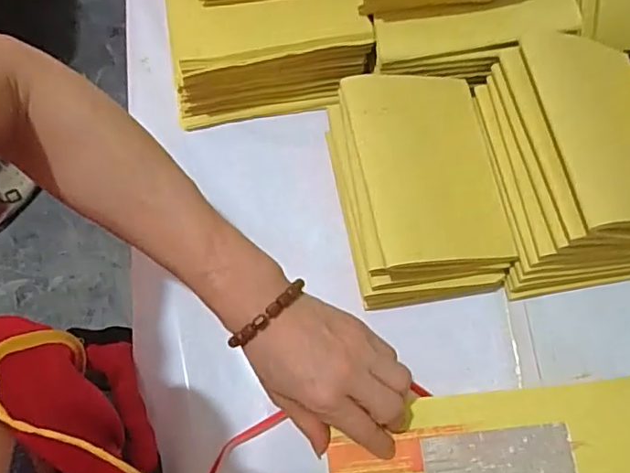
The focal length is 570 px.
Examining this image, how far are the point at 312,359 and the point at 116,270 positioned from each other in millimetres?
1198

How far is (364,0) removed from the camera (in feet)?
1.554

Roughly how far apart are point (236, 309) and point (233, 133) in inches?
9.36

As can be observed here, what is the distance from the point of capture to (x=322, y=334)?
34.4 centimetres

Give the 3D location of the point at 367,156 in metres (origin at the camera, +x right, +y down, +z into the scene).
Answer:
(0.041, -0.062, 0.454)

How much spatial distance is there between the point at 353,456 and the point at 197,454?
121mm

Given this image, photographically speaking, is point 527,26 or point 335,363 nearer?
point 335,363

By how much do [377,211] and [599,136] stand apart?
18.5 cm

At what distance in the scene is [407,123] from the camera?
46.4cm

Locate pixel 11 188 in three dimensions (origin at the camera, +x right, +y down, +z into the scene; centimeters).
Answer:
(-76.6, -11.7, 142.8)

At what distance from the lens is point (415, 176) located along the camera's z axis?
466 mm

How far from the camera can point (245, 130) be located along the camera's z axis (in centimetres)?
53.1

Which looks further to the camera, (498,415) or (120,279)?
(120,279)

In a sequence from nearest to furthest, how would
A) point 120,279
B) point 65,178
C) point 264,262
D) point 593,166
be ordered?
point 65,178
point 264,262
point 593,166
point 120,279

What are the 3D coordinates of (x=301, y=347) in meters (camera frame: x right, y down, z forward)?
(-0.008, 0.067, 0.336)

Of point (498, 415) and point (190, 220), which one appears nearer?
point (190, 220)

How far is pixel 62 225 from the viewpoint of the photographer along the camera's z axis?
4.752 feet

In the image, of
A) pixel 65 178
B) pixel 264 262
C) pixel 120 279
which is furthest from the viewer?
pixel 120 279

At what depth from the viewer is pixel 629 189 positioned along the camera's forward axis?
0.444 metres

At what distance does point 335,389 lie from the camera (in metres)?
0.332

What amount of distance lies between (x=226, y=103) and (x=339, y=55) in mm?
108

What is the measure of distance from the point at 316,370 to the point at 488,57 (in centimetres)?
30.5

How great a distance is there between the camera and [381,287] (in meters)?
0.429
